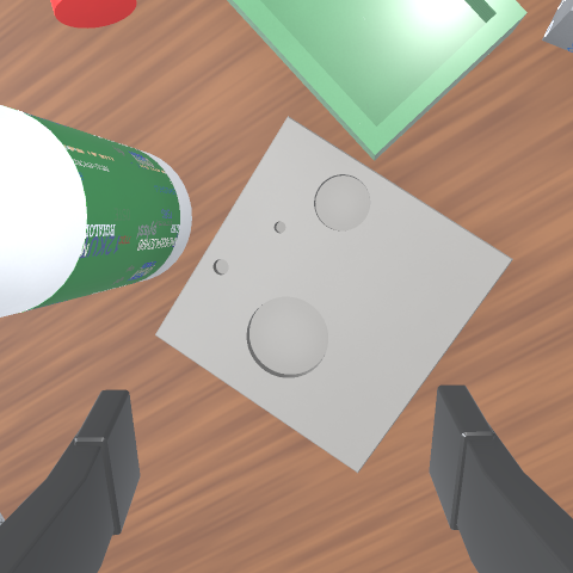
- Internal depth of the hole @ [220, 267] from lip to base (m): 0.004 meters
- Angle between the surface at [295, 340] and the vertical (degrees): 90°
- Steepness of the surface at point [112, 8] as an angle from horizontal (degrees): 90°
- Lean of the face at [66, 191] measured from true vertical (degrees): 0°
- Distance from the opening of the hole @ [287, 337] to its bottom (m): 0.005 meters
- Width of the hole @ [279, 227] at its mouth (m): 0.005 meters
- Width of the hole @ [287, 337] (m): 0.033 meters
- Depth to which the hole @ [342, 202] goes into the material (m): 0.006 meters
